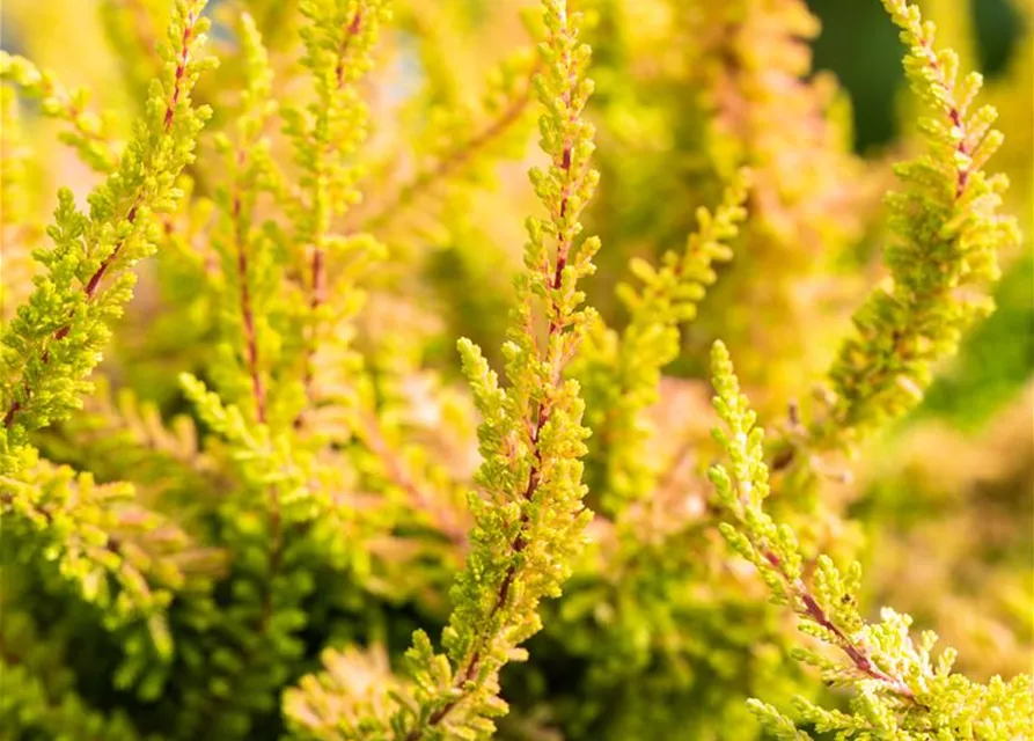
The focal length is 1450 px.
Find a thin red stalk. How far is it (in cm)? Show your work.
Location: (319, 250)
Endpoints: (301, 424), (357, 10)
Span in pixels = sqrt((357 - 301)**2 + (424 - 10)**2) = 418 px
Real span ~ 4.7 cm
Depth = focal length * real span / span in pixels = 1450 * 4.7 / 418 = 16.3 cm
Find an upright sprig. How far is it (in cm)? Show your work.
Location: (651, 346)
Endpoints: (602, 506), (739, 173)
Span in pixels = sqrt((739 - 602)**2 + (506 - 173)**2) = 360 px
Real span ~ 4.2 cm
Depth = focal length * real span / span in pixels = 1450 * 4.2 / 360 = 16.9 cm
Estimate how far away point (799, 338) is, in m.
0.215
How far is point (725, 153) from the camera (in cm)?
20.3
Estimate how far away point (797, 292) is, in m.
0.214
